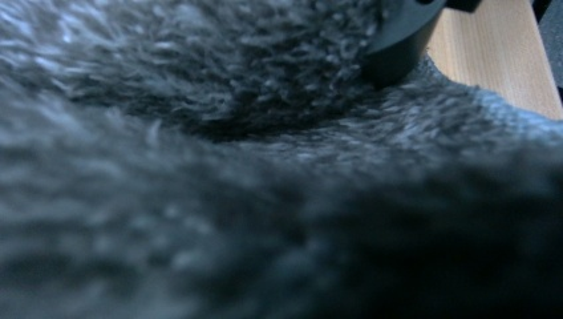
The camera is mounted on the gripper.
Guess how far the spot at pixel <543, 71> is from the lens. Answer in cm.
The spot at pixel <543, 71> sits about 17.2 cm away.
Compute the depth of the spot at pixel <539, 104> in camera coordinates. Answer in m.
Roughly 0.164 m.
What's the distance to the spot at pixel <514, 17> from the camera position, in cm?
Close to 19.2 cm.
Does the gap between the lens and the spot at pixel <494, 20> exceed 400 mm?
no
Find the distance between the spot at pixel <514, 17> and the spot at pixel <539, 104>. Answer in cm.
Straight line: 7.0 cm.
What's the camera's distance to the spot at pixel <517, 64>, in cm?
It's roughly 17.8 cm from the lens.
